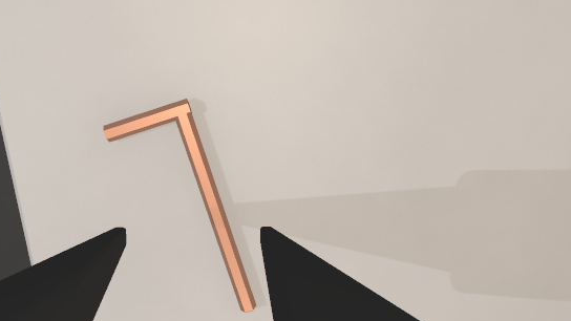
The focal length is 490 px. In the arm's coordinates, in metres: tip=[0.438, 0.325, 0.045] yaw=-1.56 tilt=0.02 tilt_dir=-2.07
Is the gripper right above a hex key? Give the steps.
Hex key: pixel (203, 180)
Going straight down, the gripper lands at: (197, 206)
Offset right in the image ≈ 0.003 m
Offset up in the image ≈ 0.011 m
Image right, in the arm's axes = (cos(yaw), sin(yaw)) = (cos(-1.56), sin(-1.56)) = (0.011, -1.000)
Image up, in the arm's axes = (-sin(yaw), cos(yaw)) = (1.000, 0.011)
Move = offset right × image right + offset up × image up = 0.003 × (0.011, -1.000) + 0.011 × (1.000, 0.011) = (0.011, -0.003) m
New position = tip + move = (0.438, 0.325) + (0.011, -0.003) = (0.449, 0.322) m
Length of the move = √(0.011² + (-0.003)²) = 0.011 m
Lined up (within 0.02 m)? 0.011 < 0.02, so yes
